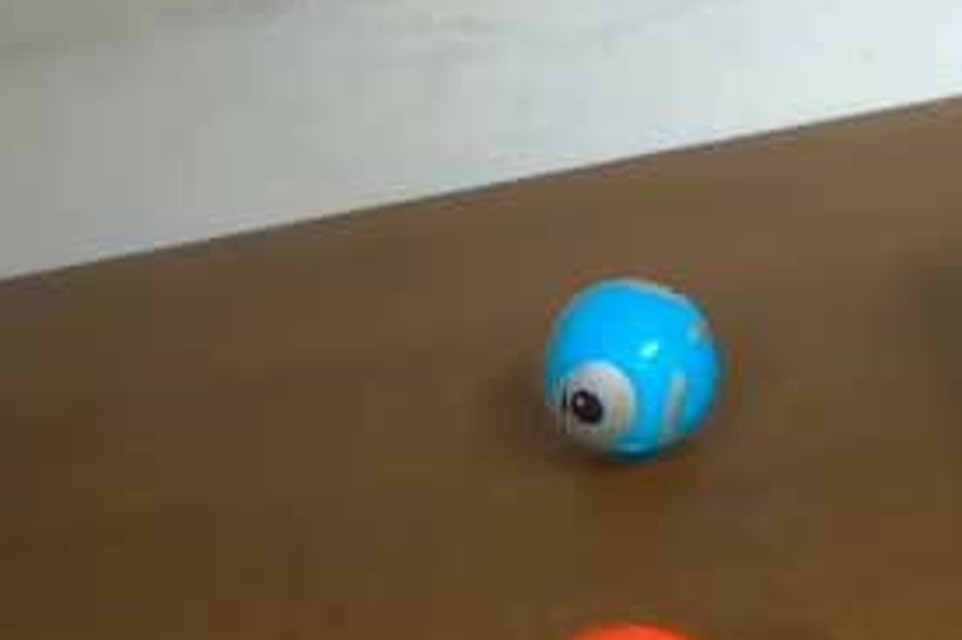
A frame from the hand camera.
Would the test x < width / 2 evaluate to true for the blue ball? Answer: no
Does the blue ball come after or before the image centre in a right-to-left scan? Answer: before
